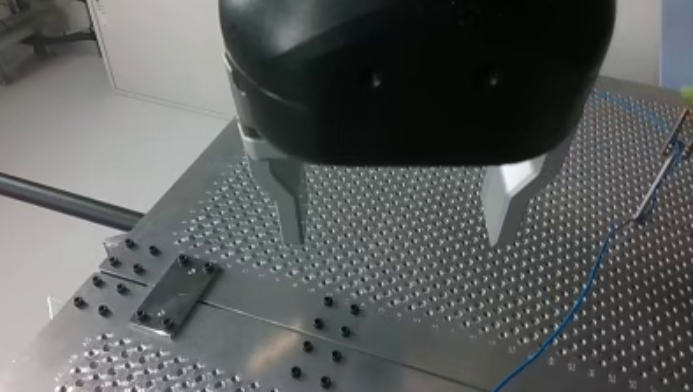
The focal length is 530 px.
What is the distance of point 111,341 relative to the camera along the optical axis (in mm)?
525

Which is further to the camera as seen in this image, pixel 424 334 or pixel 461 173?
pixel 461 173

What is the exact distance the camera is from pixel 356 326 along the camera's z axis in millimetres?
552

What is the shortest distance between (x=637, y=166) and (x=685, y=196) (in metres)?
0.079

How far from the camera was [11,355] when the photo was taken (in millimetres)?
1342

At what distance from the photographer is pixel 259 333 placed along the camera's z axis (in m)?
0.540

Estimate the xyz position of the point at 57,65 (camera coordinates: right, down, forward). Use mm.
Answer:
(-1212, -544, 2289)

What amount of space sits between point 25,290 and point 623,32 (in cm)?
173.3

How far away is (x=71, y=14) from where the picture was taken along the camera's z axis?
225.4 centimetres

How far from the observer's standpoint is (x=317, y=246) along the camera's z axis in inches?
25.11

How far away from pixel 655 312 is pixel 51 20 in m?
2.451

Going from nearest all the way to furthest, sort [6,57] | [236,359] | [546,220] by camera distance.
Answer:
[236,359]
[546,220]
[6,57]

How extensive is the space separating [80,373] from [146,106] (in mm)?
1758

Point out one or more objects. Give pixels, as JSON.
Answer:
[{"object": "clip", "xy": [672, 157]}, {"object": "blue cable", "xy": [593, 276]}]

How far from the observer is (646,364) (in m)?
0.530

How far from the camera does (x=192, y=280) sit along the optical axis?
0.582 metres

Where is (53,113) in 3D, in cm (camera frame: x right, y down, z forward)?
(-109.2, -30.8, 203.4)

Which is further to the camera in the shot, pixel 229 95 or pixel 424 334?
pixel 229 95
